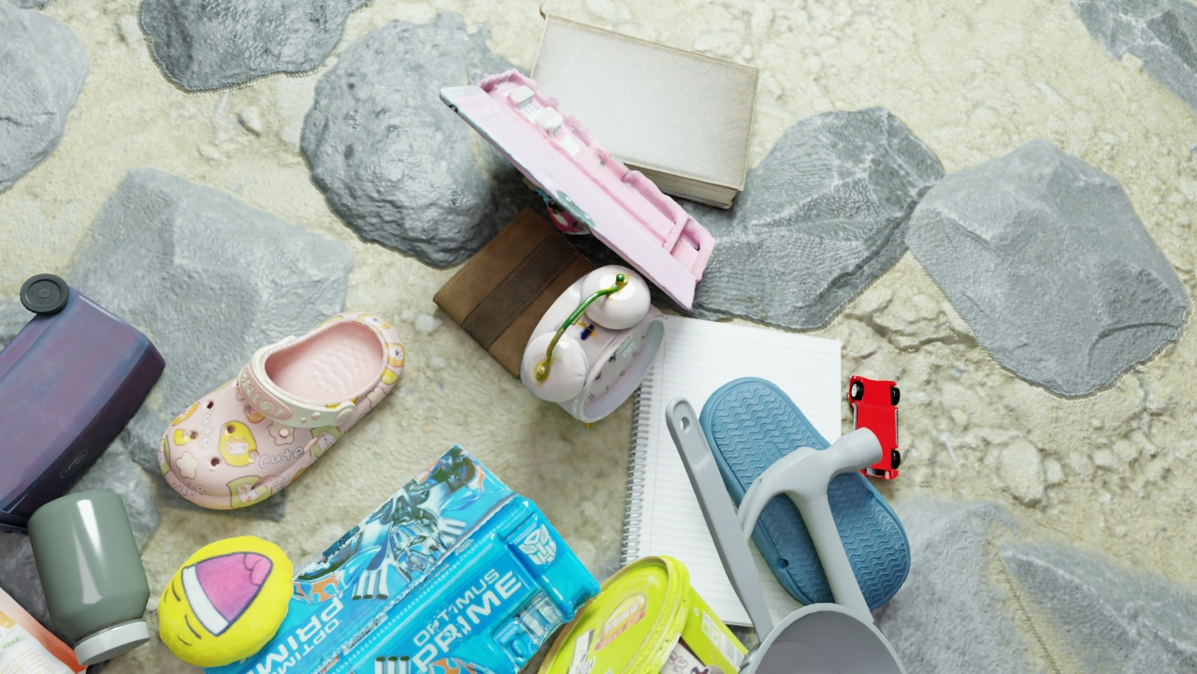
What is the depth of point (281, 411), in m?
0.59
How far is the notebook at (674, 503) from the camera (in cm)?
69.9
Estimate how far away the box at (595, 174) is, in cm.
66.8
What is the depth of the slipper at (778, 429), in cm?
66.4
